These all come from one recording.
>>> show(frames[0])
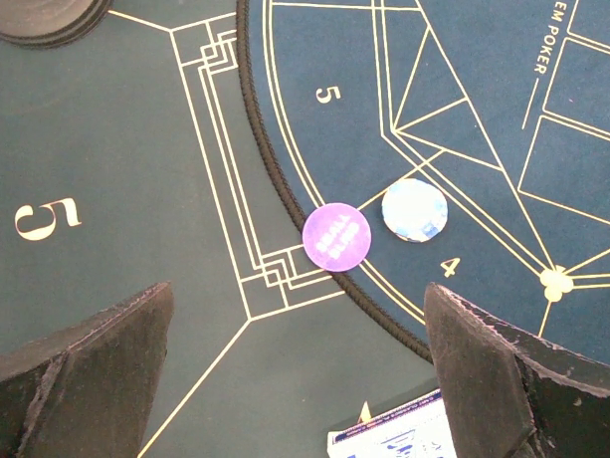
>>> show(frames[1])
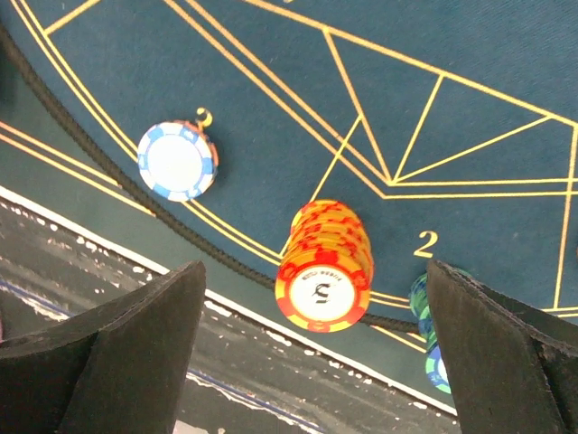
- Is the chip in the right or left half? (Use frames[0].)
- right
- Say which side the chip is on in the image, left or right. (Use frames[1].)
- left
